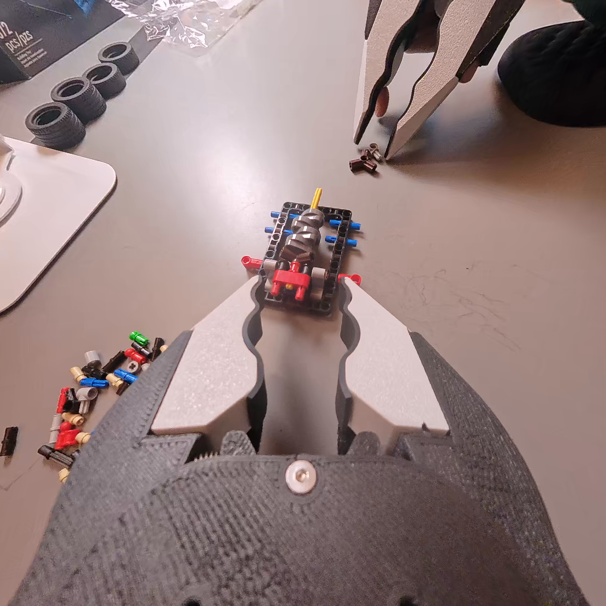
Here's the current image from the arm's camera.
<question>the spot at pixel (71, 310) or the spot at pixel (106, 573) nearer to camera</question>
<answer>spot at pixel (106, 573)</answer>
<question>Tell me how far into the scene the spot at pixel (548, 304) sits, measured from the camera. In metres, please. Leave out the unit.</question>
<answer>0.167</answer>
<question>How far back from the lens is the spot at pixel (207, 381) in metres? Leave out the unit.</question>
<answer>0.074</answer>
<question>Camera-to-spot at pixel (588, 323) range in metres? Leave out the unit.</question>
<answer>0.160</answer>
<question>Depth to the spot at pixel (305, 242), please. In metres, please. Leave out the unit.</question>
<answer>0.164</answer>
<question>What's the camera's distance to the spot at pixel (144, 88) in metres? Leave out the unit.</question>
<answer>0.298</answer>
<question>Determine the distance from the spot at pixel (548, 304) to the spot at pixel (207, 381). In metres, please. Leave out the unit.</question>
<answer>0.211</answer>
